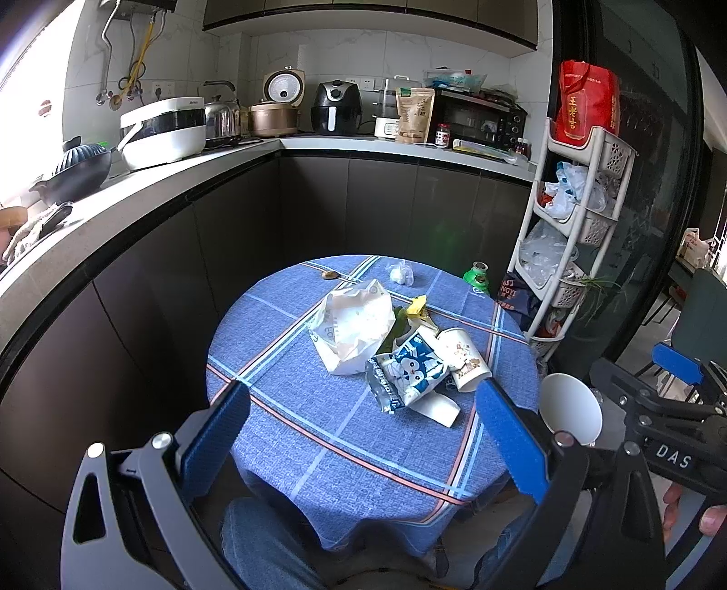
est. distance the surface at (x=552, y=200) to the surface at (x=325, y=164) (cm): 95.6
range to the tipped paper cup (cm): 36.2
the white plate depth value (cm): can't see any white plate
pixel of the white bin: (x=570, y=409)
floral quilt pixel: not in the image
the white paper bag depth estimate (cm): 42.5
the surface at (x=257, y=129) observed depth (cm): 104.3
